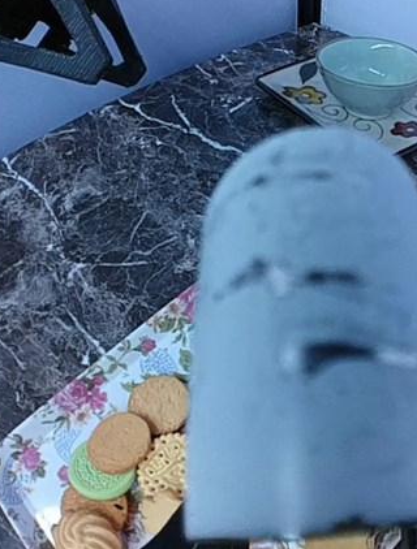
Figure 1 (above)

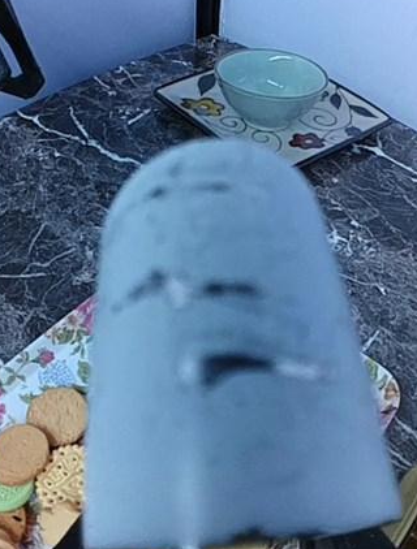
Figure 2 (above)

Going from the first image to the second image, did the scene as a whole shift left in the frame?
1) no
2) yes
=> 2
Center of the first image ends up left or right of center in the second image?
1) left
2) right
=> 1
